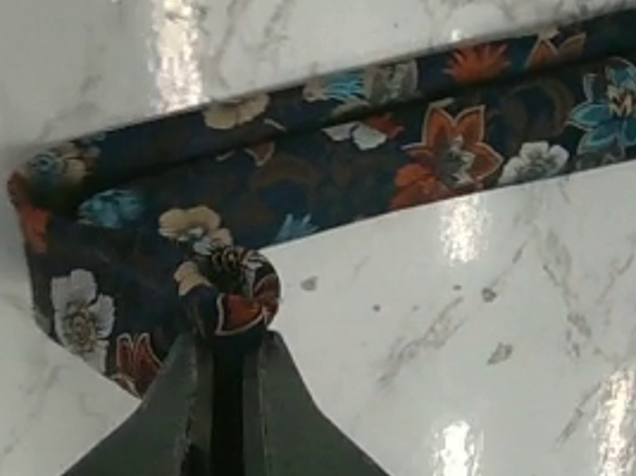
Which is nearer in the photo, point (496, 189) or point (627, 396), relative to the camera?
point (496, 189)

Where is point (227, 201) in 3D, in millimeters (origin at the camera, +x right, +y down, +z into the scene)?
(-24, -10, 247)

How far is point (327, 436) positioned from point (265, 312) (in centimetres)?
5.2

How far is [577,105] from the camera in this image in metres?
0.293

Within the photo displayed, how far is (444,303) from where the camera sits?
1.030 feet

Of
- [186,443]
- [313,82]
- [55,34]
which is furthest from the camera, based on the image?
[313,82]

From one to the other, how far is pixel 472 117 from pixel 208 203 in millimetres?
84

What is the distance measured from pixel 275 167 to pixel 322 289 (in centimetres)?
5.3

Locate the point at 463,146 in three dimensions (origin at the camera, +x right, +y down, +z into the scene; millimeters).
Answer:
(42, -27, 276)

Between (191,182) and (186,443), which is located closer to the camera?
(186,443)

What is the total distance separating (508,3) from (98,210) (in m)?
0.141

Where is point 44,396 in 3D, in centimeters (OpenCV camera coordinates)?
(-7.6, 4.4, 25.5)

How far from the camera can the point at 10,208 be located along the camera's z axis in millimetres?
233

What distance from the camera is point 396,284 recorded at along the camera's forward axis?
302 millimetres

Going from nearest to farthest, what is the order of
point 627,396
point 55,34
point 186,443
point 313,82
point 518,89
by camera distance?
point 186,443
point 55,34
point 313,82
point 518,89
point 627,396

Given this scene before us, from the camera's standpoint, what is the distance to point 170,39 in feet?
0.788

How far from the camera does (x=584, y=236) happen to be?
1.100 ft

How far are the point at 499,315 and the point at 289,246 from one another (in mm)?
90

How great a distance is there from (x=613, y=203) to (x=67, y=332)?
0.214 meters

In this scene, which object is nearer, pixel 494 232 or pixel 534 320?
pixel 494 232

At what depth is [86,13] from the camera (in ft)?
0.746

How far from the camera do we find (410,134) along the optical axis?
267mm

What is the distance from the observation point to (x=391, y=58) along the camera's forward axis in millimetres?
274
